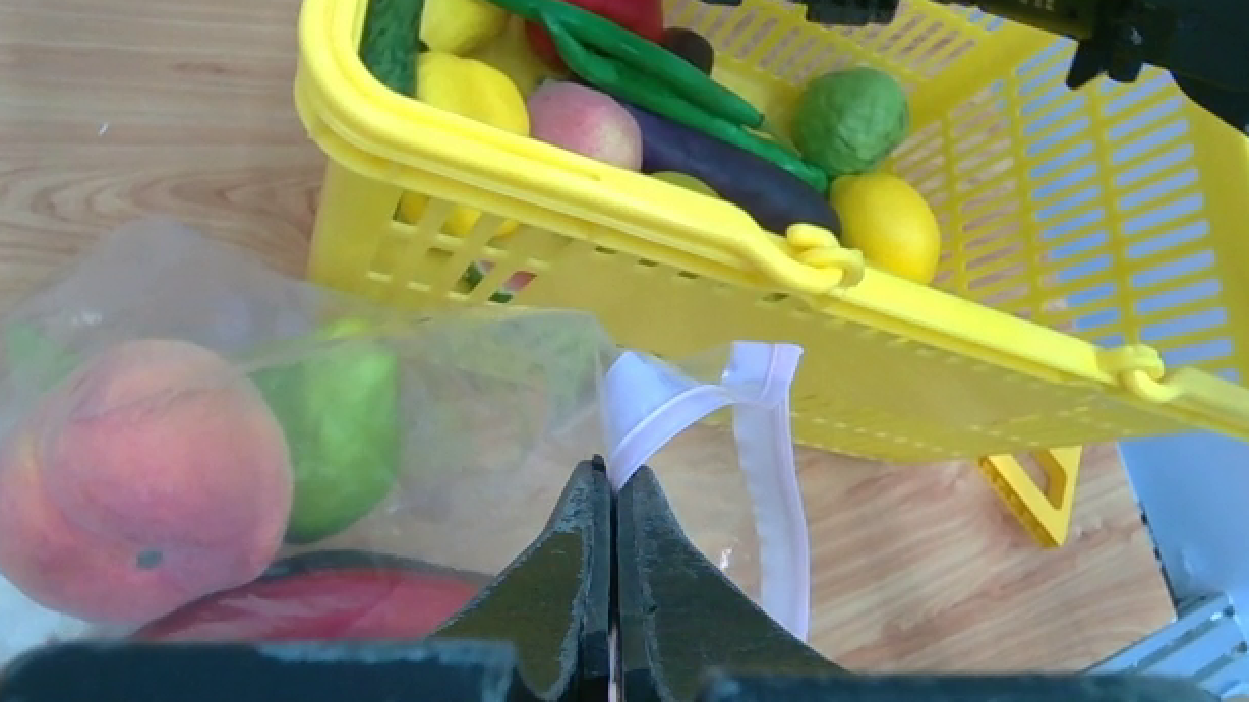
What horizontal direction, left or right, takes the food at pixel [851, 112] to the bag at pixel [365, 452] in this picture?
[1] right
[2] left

2

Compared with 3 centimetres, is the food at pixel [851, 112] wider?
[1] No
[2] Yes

2

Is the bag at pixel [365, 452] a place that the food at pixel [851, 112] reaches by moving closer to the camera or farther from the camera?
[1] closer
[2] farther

1

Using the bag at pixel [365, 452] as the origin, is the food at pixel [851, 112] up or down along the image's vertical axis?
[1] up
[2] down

1

